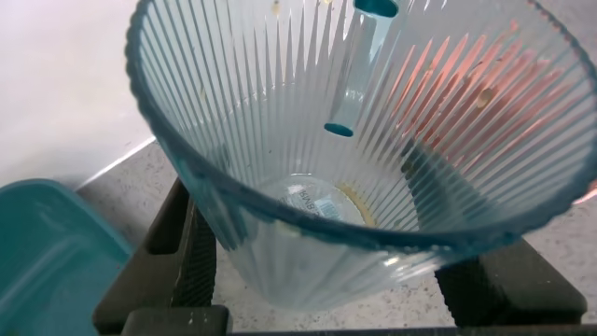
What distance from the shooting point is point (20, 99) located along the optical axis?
0.260m

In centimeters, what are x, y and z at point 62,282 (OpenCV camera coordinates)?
(-23.6, 11.8, 30.6)

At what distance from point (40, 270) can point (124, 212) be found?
0.311 feet

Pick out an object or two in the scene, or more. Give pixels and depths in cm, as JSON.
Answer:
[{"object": "dark teal tub", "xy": [47, 252], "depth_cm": 30.7}]

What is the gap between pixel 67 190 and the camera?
0.259m

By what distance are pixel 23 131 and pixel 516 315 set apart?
0.373 meters

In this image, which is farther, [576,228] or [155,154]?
[155,154]

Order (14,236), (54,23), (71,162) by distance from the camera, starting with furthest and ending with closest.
(71,162), (14,236), (54,23)

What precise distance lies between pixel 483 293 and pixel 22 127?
0.365m

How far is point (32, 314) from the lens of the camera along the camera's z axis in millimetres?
296

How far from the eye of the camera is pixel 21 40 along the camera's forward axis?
23.5 cm

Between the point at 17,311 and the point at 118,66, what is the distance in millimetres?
262

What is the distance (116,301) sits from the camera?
62 millimetres

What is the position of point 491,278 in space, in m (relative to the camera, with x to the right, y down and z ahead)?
(0.045, 0.025, 0.068)

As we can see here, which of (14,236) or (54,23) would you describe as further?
(14,236)

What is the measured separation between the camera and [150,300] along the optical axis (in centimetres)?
6.3

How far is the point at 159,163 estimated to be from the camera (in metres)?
0.355

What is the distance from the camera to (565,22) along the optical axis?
36.2cm
